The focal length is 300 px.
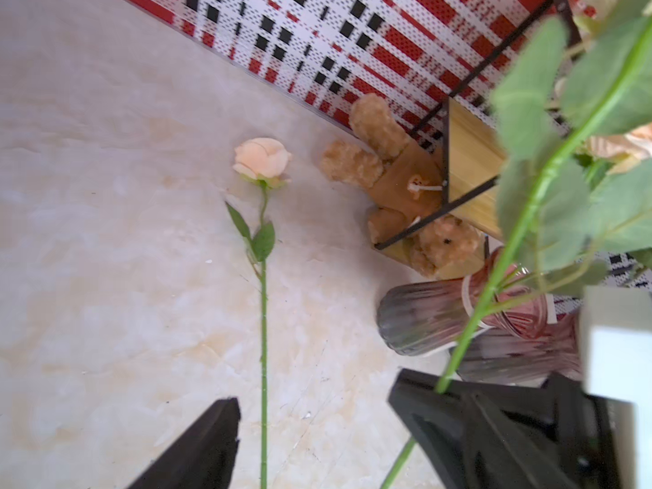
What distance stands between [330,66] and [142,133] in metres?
0.316

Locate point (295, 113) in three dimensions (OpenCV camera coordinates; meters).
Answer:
(-0.051, -0.221, 0.549)

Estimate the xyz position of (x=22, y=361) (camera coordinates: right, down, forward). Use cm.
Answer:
(-27.8, 10.1, 30.5)

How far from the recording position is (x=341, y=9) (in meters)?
0.451

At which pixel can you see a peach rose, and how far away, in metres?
(261, 156), 0.436 metres

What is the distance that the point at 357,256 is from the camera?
19.94 inches

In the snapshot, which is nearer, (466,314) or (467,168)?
(466,314)

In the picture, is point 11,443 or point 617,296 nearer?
point 617,296

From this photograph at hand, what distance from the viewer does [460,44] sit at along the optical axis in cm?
45.3

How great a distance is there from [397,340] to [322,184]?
26.6cm

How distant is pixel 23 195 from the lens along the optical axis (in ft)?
1.134

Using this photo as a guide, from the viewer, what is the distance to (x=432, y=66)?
493mm

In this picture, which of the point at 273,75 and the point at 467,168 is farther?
the point at 273,75

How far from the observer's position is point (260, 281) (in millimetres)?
423

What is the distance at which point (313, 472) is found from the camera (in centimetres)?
37.5

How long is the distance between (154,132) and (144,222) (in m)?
0.125

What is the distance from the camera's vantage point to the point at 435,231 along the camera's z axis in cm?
47.8

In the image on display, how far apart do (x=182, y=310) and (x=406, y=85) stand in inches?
19.23
